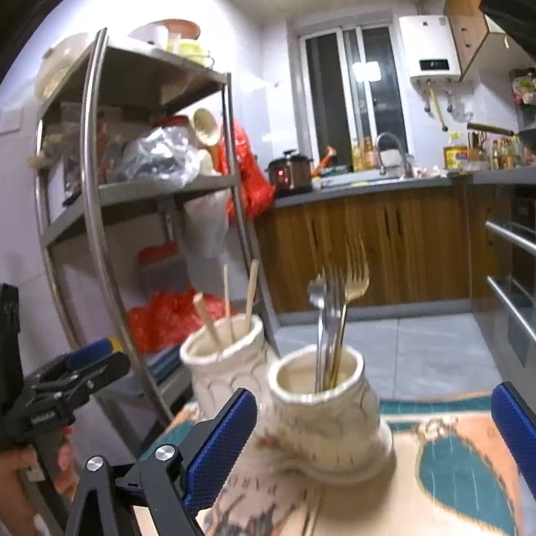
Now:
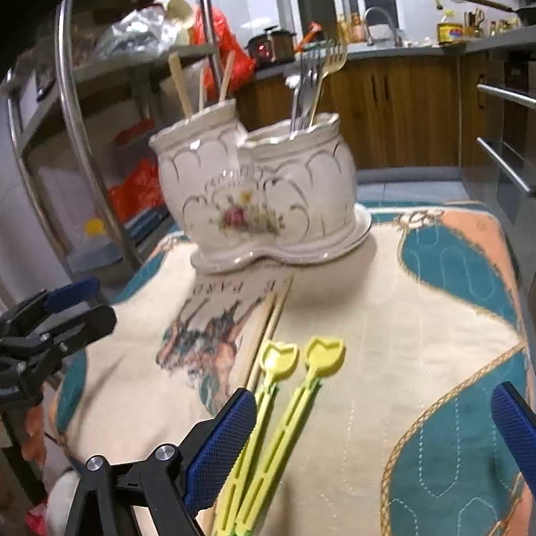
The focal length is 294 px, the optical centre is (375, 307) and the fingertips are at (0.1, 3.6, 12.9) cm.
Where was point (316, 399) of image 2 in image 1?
out of view
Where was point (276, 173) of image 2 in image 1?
[310, 423]
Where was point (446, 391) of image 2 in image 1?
out of view
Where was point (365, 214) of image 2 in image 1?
[387, 431]
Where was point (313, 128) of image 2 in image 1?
[343, 387]
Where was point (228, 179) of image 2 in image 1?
[262, 412]
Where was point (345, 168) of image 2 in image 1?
[370, 414]
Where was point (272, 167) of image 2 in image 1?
[306, 419]
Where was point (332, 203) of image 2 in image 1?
[359, 444]
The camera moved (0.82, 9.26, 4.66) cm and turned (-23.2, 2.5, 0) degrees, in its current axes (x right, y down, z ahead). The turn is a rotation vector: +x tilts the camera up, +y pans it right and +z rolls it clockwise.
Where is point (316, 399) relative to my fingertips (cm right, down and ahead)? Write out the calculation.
Match in image 1: out of view, so can't triangulate
Depth by eye ≈ 16.3 cm
Right of the camera ≈ -3.4 cm
Down from the camera ≈ 5.3 cm
From the fingertips = (right, down, depth) - fingertips = (-3.4, 5.3, 16.3) - (0.1, 3.6, 12.9) = (-3.5, 1.7, 3.4) cm
Between the fingers? no
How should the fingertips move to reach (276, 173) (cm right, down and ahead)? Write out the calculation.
Match in image 1: (310, 423)
Lens distortion: too large to triangulate
Depth by eye ≈ 17.7 cm
Right of the camera ≈ -6.7 cm
Down from the camera ≈ -9.2 cm
From the fingertips = (right, down, depth) - fingertips = (-6.7, -9.2, 17.7) - (0.1, 3.6, 12.9) = (-6.8, -12.8, 4.8) cm
Between the fingers? no
